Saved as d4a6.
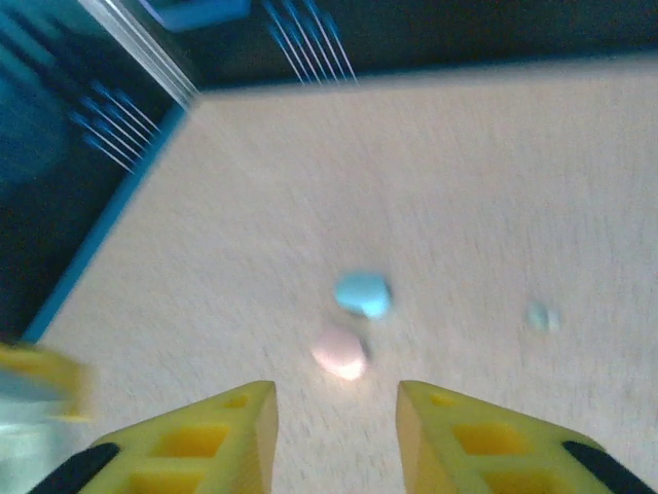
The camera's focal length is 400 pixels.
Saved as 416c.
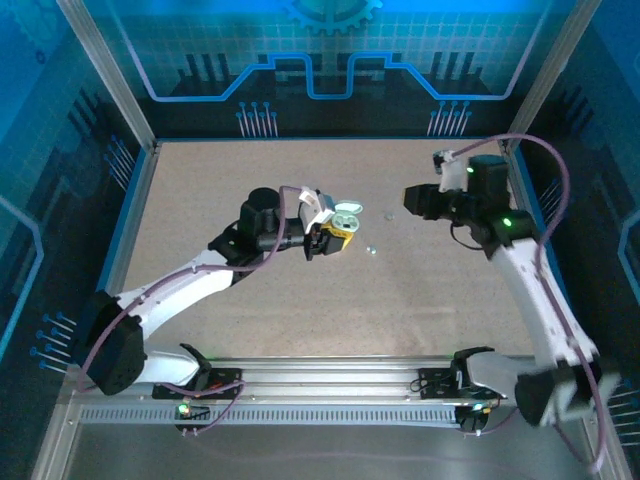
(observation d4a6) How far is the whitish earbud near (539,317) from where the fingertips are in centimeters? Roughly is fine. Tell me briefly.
Roughly 32 cm.

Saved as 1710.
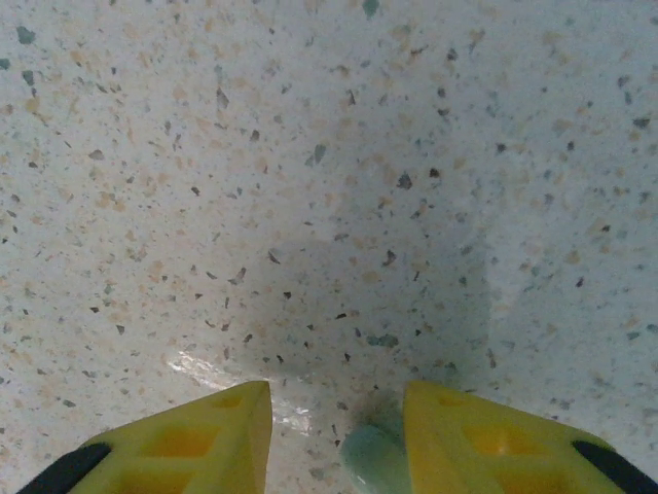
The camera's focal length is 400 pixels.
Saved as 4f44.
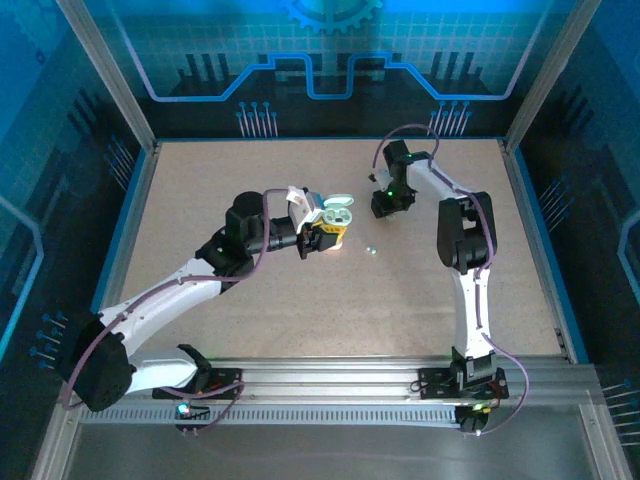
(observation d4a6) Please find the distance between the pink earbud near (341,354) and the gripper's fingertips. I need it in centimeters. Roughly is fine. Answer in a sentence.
The gap is 31 cm.

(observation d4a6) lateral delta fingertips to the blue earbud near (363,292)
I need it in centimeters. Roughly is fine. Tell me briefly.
About 3 cm right.

